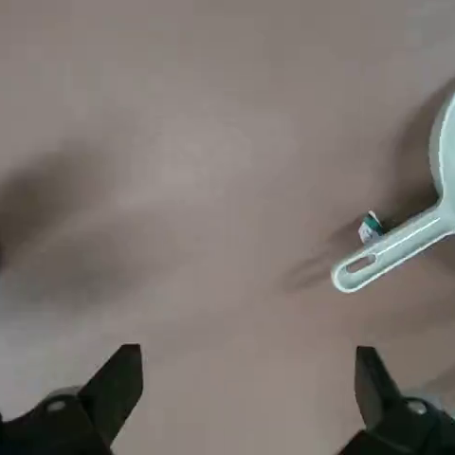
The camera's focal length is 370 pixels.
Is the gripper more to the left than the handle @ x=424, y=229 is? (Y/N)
Y
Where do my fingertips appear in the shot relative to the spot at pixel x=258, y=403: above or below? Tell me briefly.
The fingertips appear above the spot at pixel x=258, y=403 in the shot.
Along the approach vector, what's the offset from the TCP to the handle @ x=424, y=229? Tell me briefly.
Roughly 22.1 cm ahead of the tips.
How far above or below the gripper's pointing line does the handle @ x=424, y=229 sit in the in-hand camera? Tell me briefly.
Looks like 2.6 cm up.
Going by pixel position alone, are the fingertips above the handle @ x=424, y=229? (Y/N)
N.
